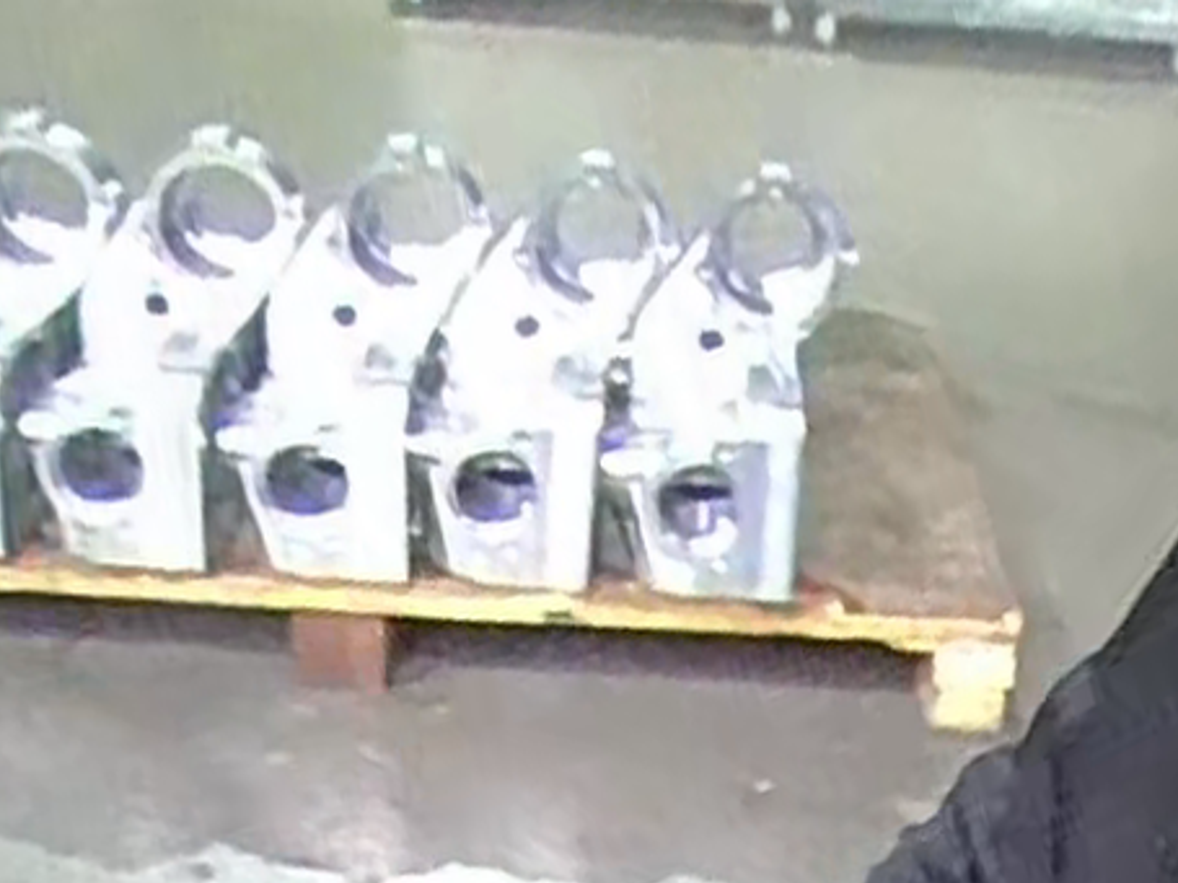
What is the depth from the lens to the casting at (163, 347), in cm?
173.8
